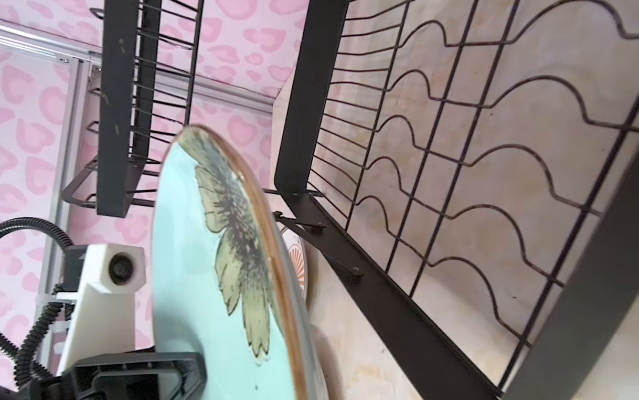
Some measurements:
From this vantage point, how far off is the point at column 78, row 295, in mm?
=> 215
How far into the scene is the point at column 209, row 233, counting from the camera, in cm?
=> 16.1
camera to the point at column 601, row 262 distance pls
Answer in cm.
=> 12.4
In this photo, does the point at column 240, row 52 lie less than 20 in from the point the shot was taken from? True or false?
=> false
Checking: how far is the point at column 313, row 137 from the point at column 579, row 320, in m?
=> 0.401
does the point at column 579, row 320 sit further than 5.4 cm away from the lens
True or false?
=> true
